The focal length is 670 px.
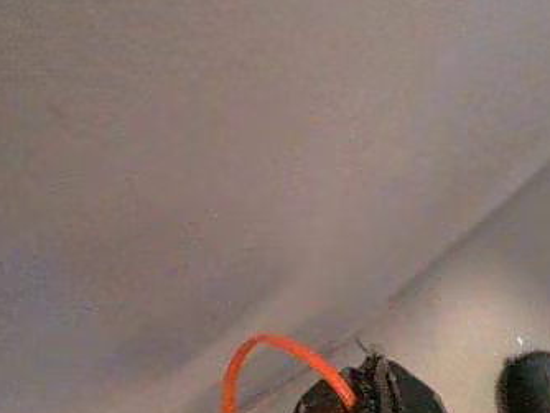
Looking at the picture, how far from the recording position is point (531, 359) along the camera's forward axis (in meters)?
0.57

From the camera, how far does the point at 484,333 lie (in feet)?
1.95

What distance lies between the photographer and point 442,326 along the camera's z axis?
0.60m

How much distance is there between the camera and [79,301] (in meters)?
0.07
